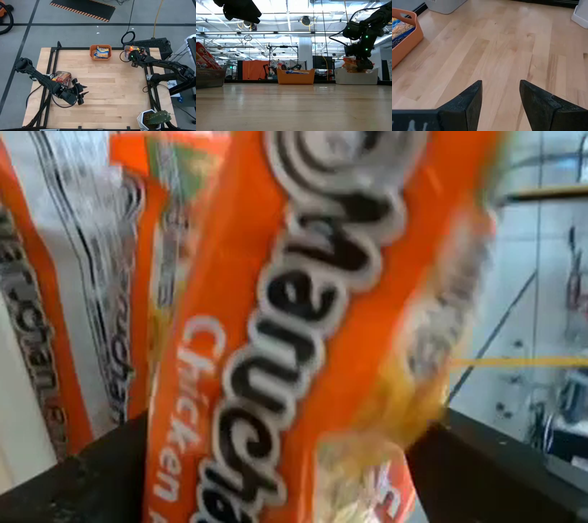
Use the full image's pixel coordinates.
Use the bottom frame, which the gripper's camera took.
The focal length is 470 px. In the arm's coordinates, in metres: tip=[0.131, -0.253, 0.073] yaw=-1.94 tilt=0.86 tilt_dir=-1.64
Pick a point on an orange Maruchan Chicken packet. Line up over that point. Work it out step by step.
Orange Maruchan Chicken packet: at (328, 347)
Spot straight below the gripper: (101, 366)
Offset right in the image ≈ -0.031 m, after correcting for the viewing angle (in raw pixels, the point is right of the landing spot)
Offset up in the image ≈ 0.022 m
Image right, in the arm's axes = (cos(yaw), sin(yaw)) = (cos(-1.94), sin(-1.94)) = (-0.361, -0.933)
Image up, in the arm's axes = (-sin(yaw), cos(yaw)) = (0.933, -0.361)
Move = offset right × image right + offset up × image up = -0.031 × (-0.361, -0.933) + 0.022 × (0.933, -0.361) = (0.032, 0.021) m
Goal = tip + move = (0.131, -0.253) + (0.032, 0.021) = (0.163, -0.232) m
Distance to move = √(0.032² + 0.021²) = 0.038 m
Lined up already (within 0.02 m)? 0.038 ≥ 0.02, so no
